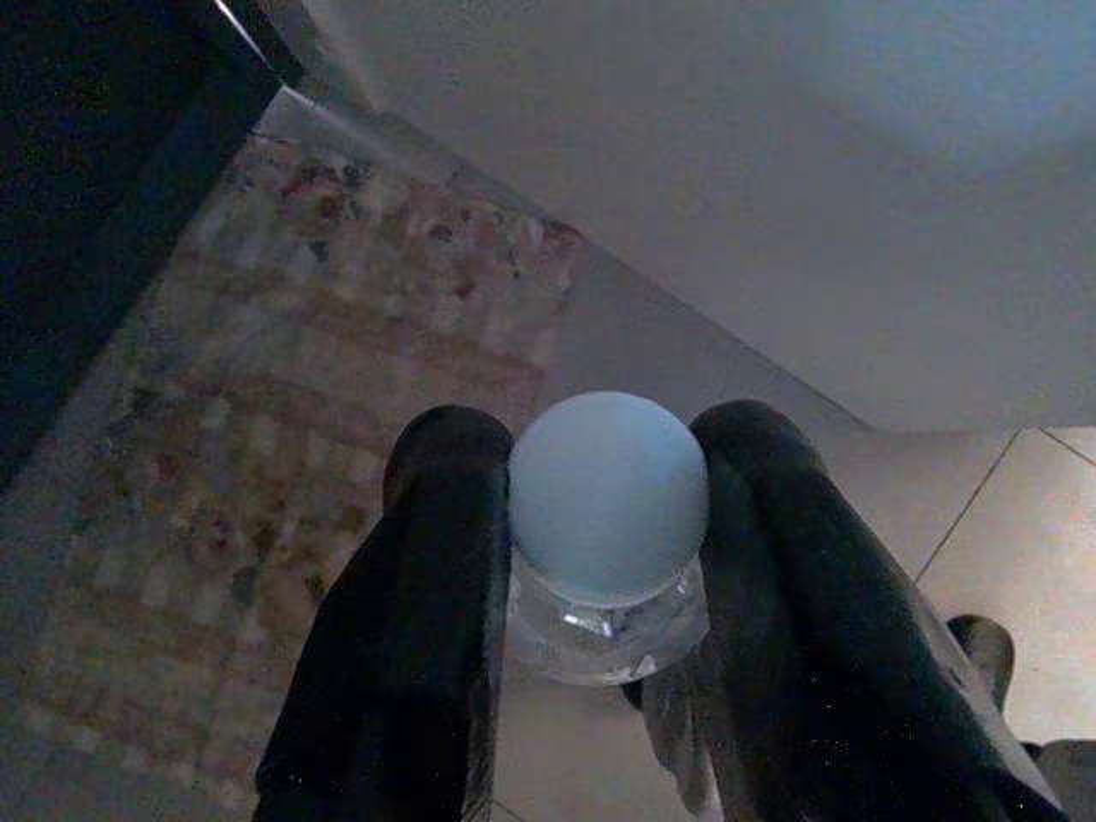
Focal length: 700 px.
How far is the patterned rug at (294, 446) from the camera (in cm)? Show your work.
Physical size ≈ 61.9 cm
Opposite edges: (172, 777), (396, 175)
Size in pixels = √((396 - 172)² + (777 - 175)²) = 642 px
Distance = focal length × physical size / size in pixels = 700 × 61.9 / 642 = 67.5 cm
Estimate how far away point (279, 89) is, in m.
0.685
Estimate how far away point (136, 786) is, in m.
0.659
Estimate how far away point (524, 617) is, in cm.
10.1
